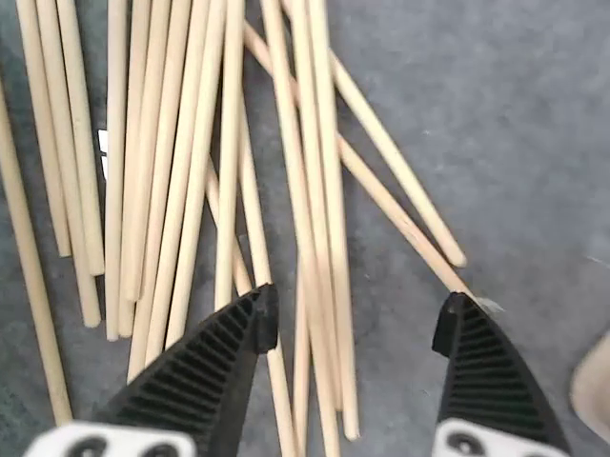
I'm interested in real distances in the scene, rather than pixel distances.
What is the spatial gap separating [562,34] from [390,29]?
0.065 meters

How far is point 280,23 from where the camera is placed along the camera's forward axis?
149mm

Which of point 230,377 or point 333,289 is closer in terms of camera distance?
point 230,377

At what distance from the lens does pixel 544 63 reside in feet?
0.529

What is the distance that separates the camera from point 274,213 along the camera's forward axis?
0.165 metres

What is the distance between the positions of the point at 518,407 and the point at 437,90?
0.115m

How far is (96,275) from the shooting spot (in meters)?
0.164

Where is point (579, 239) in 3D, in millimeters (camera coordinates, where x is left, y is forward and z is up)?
(-111, 172, -6)

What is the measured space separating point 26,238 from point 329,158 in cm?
11.3

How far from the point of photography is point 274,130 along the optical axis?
160 mm

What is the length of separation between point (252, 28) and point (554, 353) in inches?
6.86

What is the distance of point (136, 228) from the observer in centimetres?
15.1

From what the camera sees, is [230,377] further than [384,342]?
No

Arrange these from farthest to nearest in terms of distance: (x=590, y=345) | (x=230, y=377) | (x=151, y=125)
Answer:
(x=590, y=345), (x=151, y=125), (x=230, y=377)

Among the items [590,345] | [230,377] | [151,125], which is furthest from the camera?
[590,345]

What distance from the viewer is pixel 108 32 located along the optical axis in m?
0.147

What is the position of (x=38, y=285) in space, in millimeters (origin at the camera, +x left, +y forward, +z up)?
(96, 161, -23)

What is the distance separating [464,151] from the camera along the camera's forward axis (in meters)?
0.165

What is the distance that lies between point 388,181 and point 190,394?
108 millimetres

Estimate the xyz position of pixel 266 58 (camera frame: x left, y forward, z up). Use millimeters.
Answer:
(11, 152, 58)

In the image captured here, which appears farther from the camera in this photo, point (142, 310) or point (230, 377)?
point (142, 310)

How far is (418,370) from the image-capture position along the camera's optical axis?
17.7 centimetres

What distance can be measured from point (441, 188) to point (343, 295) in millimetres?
56
